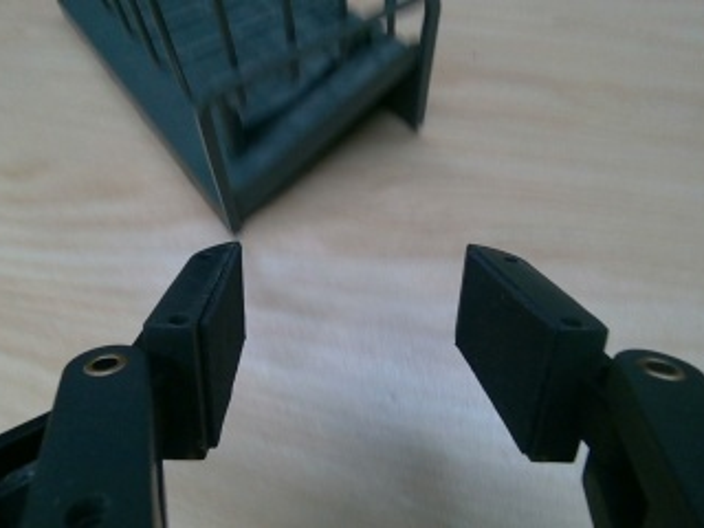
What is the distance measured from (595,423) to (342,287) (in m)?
0.096

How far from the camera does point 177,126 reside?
0.591 feet

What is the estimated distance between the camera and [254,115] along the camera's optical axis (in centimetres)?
16.7

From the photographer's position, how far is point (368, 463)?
5.06 inches

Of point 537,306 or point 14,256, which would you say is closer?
point 537,306

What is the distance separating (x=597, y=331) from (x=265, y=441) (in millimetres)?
93

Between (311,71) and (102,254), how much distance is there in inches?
4.06

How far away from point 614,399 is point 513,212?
0.114 m

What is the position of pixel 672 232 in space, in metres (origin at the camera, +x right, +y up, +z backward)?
(0.108, 0.011, -0.171)

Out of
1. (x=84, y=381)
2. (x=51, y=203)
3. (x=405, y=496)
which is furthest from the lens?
(x=51, y=203)

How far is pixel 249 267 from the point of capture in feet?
0.543

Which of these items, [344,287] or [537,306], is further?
[344,287]

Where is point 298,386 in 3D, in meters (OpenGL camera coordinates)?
(-0.016, -0.036, -0.141)

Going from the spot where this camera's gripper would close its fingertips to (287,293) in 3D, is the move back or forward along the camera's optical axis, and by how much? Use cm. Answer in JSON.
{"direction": "forward", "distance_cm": 4.7}

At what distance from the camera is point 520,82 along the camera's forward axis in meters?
0.221

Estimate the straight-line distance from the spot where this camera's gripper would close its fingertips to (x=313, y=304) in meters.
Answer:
0.046

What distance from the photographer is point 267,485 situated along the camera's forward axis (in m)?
0.126

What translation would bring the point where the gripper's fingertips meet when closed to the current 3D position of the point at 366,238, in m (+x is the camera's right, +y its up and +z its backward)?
(0.005, 0.018, -0.059)

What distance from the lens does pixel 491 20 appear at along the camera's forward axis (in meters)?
0.251

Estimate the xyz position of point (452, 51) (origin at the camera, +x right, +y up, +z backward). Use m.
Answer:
(0.048, 0.103, -0.237)

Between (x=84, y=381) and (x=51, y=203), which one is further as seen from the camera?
(x=51, y=203)

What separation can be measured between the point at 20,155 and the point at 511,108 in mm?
220

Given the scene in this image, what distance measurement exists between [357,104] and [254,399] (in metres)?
0.111

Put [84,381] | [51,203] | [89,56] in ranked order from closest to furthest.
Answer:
[84,381] < [51,203] < [89,56]

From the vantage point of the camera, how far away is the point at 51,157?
20.4cm

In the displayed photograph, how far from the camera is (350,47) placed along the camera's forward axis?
17.7cm

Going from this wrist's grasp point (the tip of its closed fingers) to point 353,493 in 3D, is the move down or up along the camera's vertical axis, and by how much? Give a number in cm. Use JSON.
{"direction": "down", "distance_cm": 5.2}
